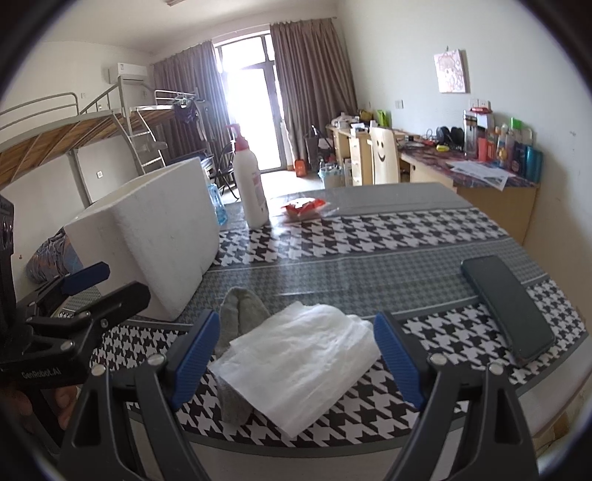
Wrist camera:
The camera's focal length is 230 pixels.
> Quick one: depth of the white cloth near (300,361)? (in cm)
Its depth is about 14.2 cm.
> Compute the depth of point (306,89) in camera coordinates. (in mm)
Its depth is about 2921 mm.
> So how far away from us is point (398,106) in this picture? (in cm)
Around 171.4 cm.
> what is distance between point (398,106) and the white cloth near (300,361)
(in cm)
Close to 238.7 cm.
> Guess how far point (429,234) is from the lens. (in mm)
That's 323 mm.
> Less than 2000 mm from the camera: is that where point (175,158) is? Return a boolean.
False
